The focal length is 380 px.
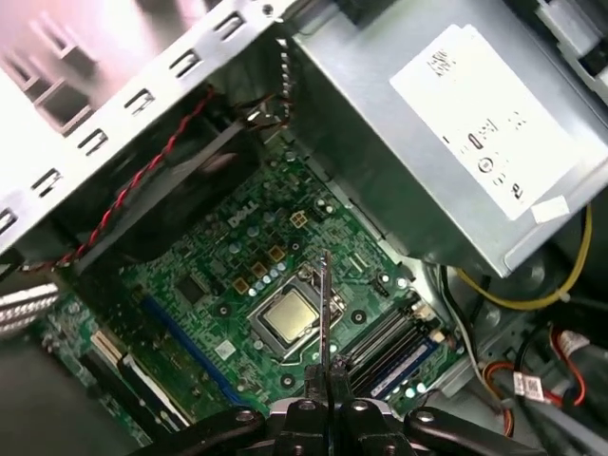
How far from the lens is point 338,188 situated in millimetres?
297

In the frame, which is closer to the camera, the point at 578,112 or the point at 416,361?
the point at 578,112

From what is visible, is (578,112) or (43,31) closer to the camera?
(578,112)

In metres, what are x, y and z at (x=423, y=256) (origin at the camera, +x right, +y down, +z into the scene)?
(0.078, 0.015, 0.245)

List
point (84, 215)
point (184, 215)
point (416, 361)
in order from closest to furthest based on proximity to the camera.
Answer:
point (84, 215)
point (184, 215)
point (416, 361)

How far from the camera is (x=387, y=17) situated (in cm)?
15.5

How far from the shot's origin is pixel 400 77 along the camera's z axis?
0.510ft

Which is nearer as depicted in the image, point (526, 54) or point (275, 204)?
point (526, 54)

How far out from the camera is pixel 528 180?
0.516 feet

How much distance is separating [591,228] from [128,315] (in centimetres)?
29.7

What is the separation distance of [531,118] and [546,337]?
0.735ft

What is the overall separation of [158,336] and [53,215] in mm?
135

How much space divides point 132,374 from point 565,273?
33.5 cm

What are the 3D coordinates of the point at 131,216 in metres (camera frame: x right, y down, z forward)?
(-0.068, -0.007, 0.150)

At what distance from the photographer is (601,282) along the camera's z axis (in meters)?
0.283

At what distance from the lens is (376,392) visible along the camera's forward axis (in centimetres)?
27.8

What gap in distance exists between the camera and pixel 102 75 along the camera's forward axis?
299 mm

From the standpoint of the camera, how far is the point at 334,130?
201 mm

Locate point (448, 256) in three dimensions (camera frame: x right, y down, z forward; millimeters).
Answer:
(77, 12, 198)

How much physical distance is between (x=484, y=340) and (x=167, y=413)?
0.816 ft

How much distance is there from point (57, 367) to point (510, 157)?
13.06 inches

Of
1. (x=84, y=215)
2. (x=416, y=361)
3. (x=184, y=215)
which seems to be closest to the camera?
(x=84, y=215)

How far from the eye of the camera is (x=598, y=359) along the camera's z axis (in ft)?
0.769
